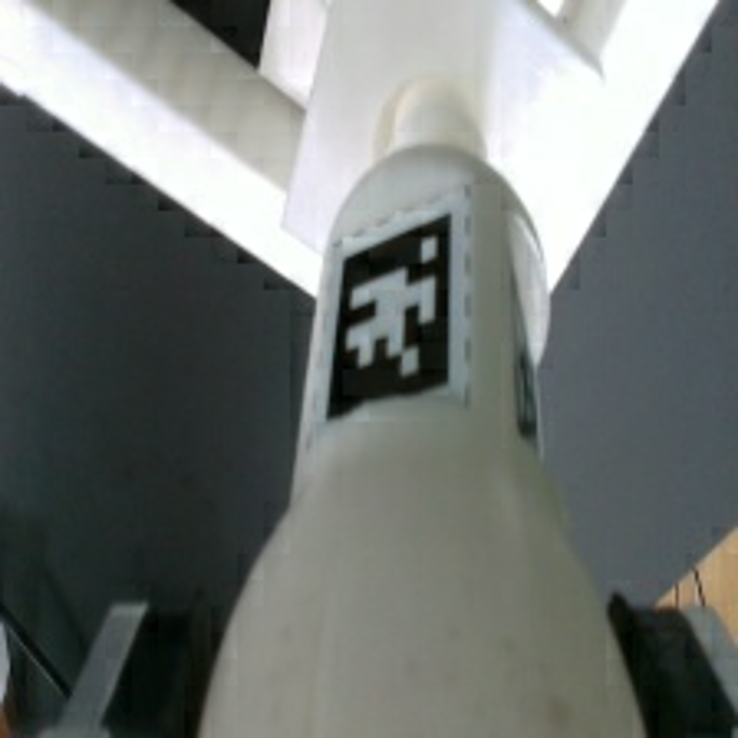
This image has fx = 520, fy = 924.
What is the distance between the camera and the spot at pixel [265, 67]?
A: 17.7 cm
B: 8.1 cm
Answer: A
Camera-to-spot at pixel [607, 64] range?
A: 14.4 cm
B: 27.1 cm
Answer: A
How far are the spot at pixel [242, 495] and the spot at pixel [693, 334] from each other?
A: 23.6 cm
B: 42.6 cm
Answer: A
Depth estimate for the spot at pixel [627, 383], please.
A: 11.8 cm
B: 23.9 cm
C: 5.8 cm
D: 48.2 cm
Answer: B
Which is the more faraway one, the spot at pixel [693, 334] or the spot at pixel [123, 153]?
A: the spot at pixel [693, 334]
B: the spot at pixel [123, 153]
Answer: A
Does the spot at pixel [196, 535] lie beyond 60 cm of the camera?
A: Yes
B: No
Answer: B
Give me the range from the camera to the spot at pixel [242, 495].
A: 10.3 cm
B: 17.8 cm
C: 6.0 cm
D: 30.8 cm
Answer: D
